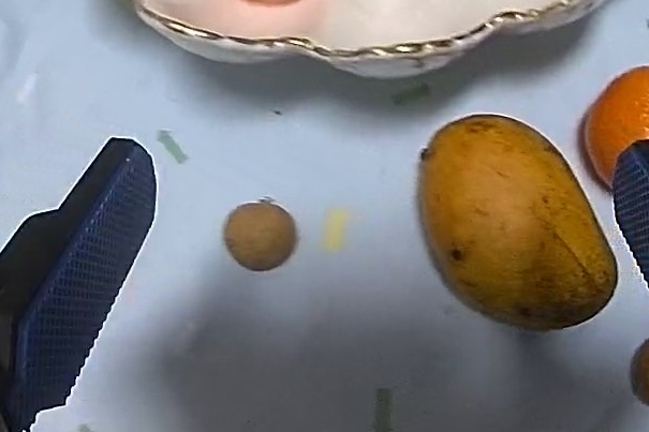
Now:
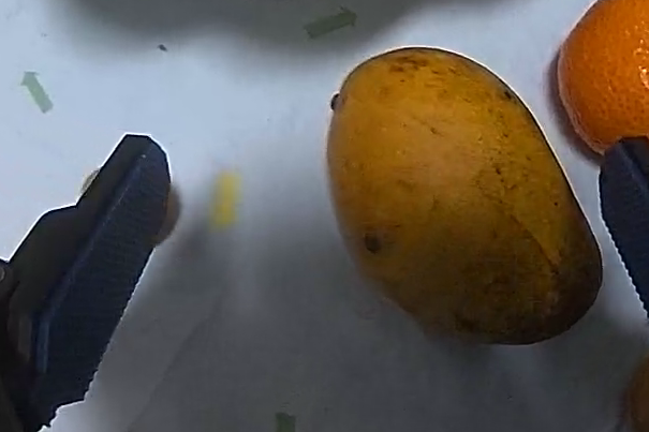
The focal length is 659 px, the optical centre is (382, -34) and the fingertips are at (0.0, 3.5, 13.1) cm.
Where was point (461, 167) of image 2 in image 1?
[520, 199]
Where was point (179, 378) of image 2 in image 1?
[301, 365]
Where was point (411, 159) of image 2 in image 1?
[484, 193]
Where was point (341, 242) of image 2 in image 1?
[428, 256]
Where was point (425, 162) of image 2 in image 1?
[494, 195]
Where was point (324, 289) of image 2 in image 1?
[416, 292]
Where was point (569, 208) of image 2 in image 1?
[593, 228]
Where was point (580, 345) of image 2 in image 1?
[604, 330]
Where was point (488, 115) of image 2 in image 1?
[537, 162]
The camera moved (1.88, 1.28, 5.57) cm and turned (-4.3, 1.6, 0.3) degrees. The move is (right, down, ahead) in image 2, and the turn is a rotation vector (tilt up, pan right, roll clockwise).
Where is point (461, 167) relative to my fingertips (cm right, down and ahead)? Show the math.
Same point in image 1: (520, 199)
Lens distortion: too large to triangulate
Depth ≈ 12.6 cm
Right of the camera ≈ 1.6 cm
Down from the camera ≈ 4.0 cm
From the fingertips = (right, down, depth) - fingertips = (1.6, 4.0, 12.6) - (0.0, 3.5, 13.1) = (1.6, 0.5, -0.5) cm
Is that point where the fingertips would close? yes
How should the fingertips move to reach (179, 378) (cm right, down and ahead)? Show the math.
Same point in image 1: (301, 365)
Lens distortion: too large to triangulate
Depth ≈ 13.0 cm
Right of the camera ≈ -4.9 cm
Down from the camera ≈ 9.9 cm
From the fingertips = (right, down, depth) - fingertips = (-4.9, 9.9, 13.0) - (0.0, 3.5, 13.1) = (-4.9, 6.4, -0.1) cm
Is that point where the fingertips would close? no
